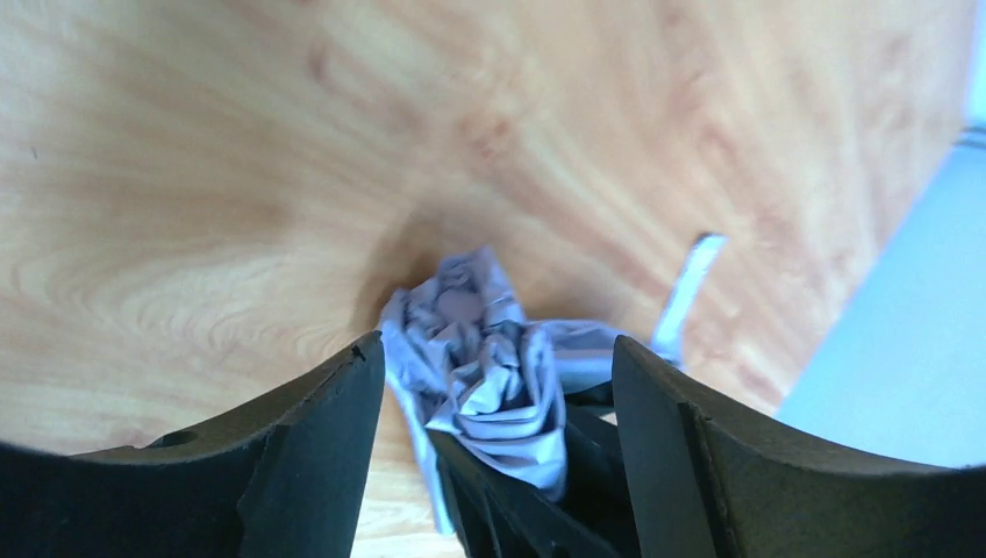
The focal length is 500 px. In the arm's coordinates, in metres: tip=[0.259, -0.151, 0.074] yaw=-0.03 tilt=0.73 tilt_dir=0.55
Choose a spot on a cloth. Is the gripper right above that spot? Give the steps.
Cloth: at (487, 366)
Where the gripper would land: (387, 253)
Gap right in the picture: about 0.010 m
Gap up in the picture: about -0.025 m
Picture right, in the arm's axes = (cos(yaw), sin(yaw)) = (cos(-0.03), sin(-0.03)) = (1.000, -0.030)
Picture up, in the arm's axes = (-sin(yaw), cos(yaw)) = (0.030, 1.000)
Move = gap right * picture right + gap up * picture up = 0.010 * (1.000, -0.030) + (-0.025) * (0.030, 1.000) = (0.009, -0.025) m
New position = tip + move = (0.259, -0.151) + (0.009, -0.025) = (0.268, -0.176) m
Distance to move = sqrt(0.009^2 + (-0.025)^2) = 0.027 m
Lined up (within 0.02 m)? 0.027 >= 0.02, so no
